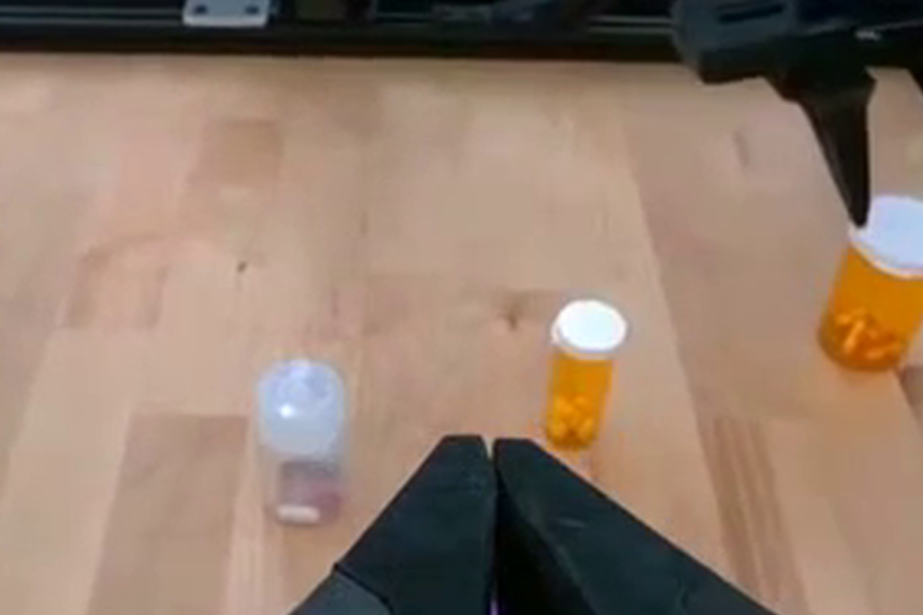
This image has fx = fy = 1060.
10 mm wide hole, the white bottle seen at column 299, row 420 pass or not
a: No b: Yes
a

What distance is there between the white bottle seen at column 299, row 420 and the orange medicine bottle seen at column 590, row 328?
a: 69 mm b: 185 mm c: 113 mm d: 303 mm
c

